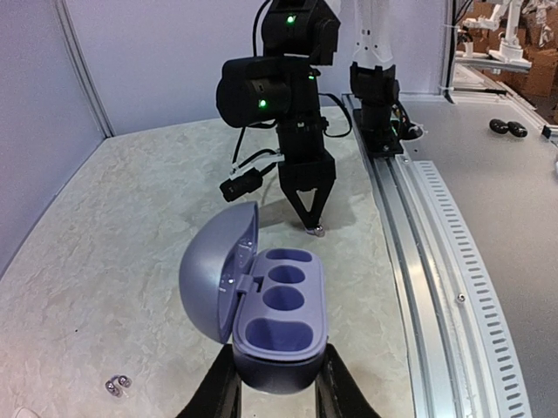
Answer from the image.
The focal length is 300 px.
Input: What is the distance between the camera and pixel 194,192?
A: 0.30 meters
B: 0.51 meters
C: 0.18 meters
Output: B
Input: From this vantage point, how far off is pixel 99,327?
A: 0.32 meters
B: 0.62 meters
Output: A
Input: How far does the camera sit from pixel 180,109?
A: 0.35 meters
B: 0.80 meters
C: 0.52 meters
Output: B
Input: What distance is pixel 332,225 from the camera at?
A: 0.09 meters
B: 0.04 meters
C: 0.41 meters
D: 0.19 meters
Output: C
Input: How far off is pixel 285,276 from whoever took this picture?
A: 0.17 meters
B: 0.11 meters
Output: B
Input: From pixel 327,350, how far is pixel 99,327?
A: 0.36 meters
B: 1.27 meters
C: 0.68 meters
Output: A
